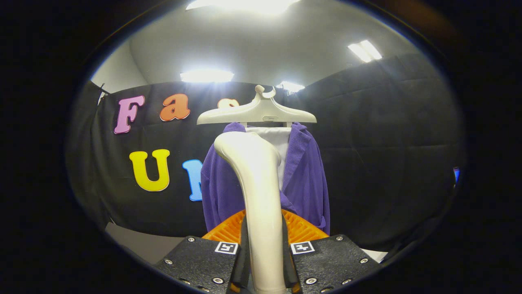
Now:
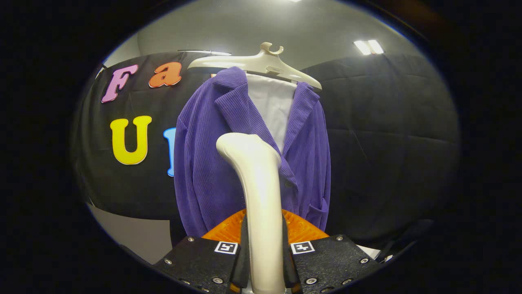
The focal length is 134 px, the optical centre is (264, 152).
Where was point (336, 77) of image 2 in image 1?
[334, 94]
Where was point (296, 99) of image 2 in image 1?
[291, 144]
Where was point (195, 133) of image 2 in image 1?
[216, 183]
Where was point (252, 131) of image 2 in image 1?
hidden
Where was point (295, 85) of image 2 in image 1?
[289, 130]
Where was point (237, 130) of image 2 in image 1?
hidden
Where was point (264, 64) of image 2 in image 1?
[260, 113]
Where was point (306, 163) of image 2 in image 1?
[302, 193]
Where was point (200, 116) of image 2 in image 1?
[218, 171]
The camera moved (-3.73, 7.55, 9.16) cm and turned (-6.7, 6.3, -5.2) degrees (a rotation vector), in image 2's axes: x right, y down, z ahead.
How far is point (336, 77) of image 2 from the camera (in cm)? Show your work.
Same point in image 1: (334, 94)
Lens distortion: too large to triangulate
Depth: about 71.8 cm
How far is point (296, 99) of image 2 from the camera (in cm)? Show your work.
Same point in image 1: (291, 144)
Lens distortion: too large to triangulate
Depth: about 28.7 cm
